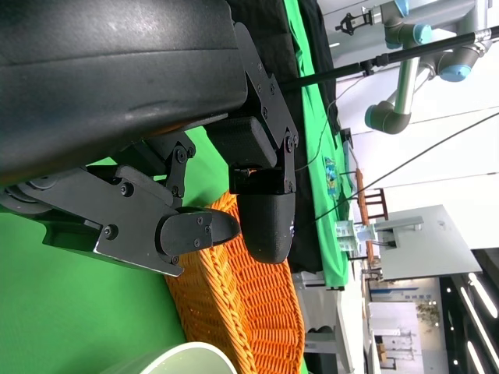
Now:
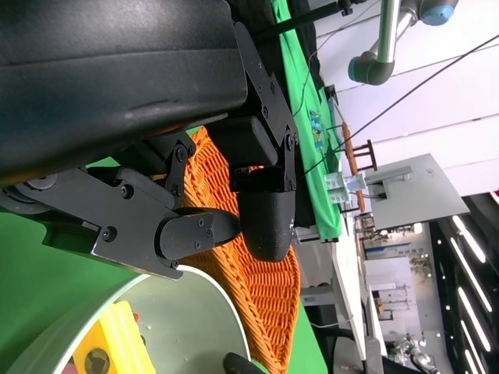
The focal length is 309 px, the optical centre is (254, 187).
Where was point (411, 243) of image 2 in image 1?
[418, 288]
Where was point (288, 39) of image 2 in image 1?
[309, 91]
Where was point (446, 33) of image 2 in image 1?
[463, 88]
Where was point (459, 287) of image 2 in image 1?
[468, 341]
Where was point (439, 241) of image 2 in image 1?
[448, 289]
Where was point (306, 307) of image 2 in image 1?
[306, 354]
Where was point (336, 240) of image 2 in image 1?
[342, 288]
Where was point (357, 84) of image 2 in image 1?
[373, 130]
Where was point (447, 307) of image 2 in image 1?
[455, 361]
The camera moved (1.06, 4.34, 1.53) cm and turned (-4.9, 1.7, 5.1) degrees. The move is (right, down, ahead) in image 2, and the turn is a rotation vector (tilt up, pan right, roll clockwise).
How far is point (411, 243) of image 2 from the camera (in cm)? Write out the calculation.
In image 1: (418, 288)
Lens distortion: small
Without the rotation = (418, 288) rotated by (4.9, -1.7, -5.1) degrees = (410, 244)
Disparity in x = 410 − 411 = -1 px, too small to triangulate
Depth by eye ≈ 497.7 cm
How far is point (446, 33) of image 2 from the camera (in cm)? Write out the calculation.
In image 1: (463, 88)
Lens distortion: small
Without the rotation = (463, 88) rotated by (4.9, -1.7, -5.1) degrees = (446, 42)
Disparity in y = 42 − 33 = 9 px, too small to triangulate
Depth by eye ≈ 152.1 cm
